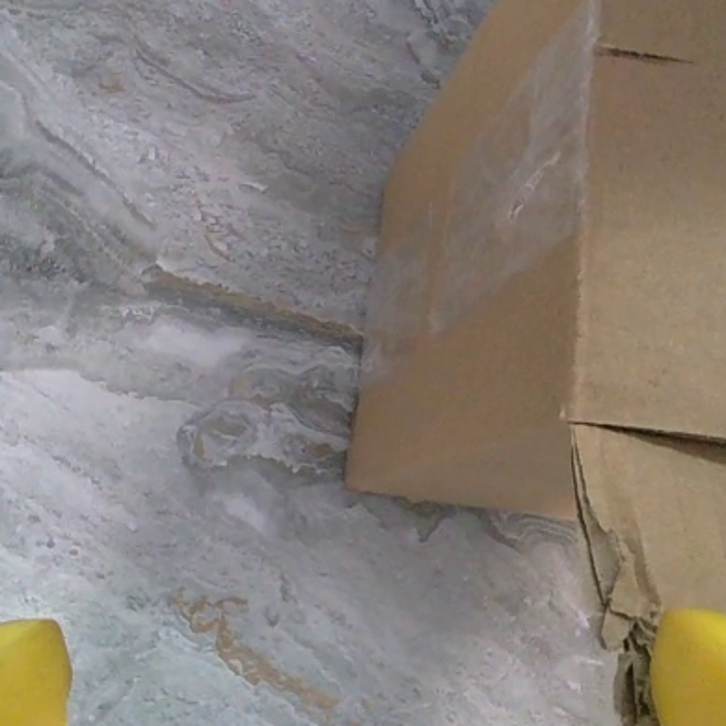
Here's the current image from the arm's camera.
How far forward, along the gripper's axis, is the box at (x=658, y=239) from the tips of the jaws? The box at (x=658, y=239) is 4.8 centimetres ahead.
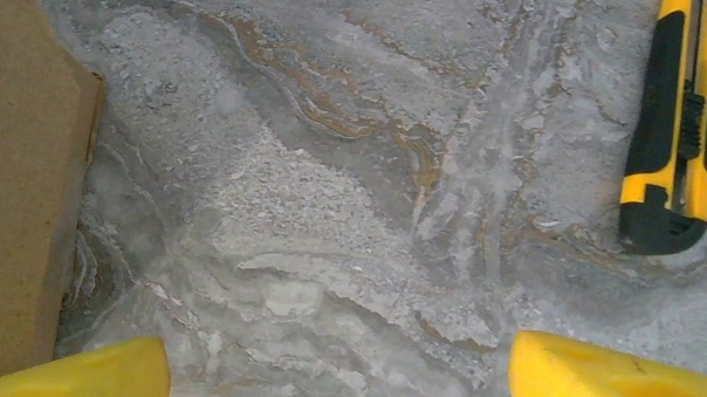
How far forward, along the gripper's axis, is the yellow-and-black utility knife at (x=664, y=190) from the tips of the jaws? The yellow-and-black utility knife at (x=664, y=190) is 11.5 centimetres ahead.
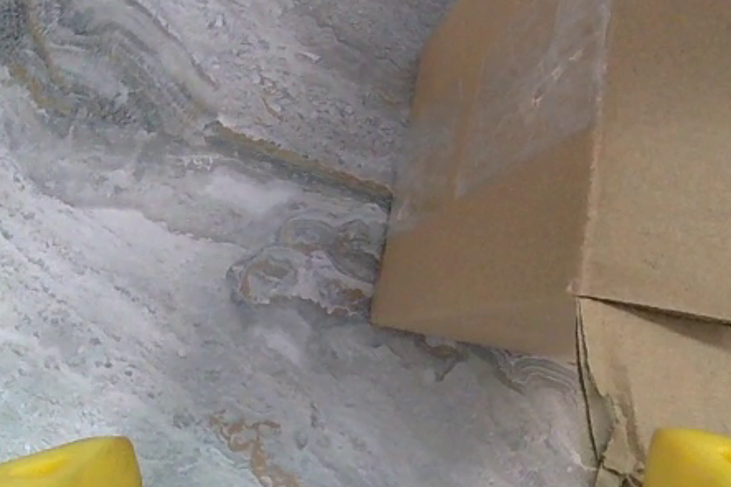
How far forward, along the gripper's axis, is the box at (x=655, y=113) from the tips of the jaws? The box at (x=655, y=113) is 5.0 centimetres ahead.
